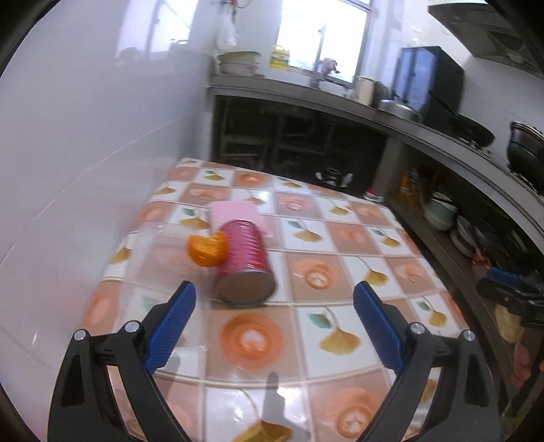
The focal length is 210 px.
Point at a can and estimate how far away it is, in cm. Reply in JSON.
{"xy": [244, 278], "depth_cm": 19.9}
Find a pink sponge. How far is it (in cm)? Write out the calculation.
Location: (223, 212)
Edge pixels: (209, 215), (263, 218)
Size in pixels = √((263 - 209)² + (218 - 215)²) = 54 px
Physical size ≈ 8.6 cm
Depth = focal length × physical size / size in pixels = 210 × 8.6 / 54 = 33.4 cm
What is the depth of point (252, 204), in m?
0.366
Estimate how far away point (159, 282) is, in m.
0.222
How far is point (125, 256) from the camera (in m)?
0.238
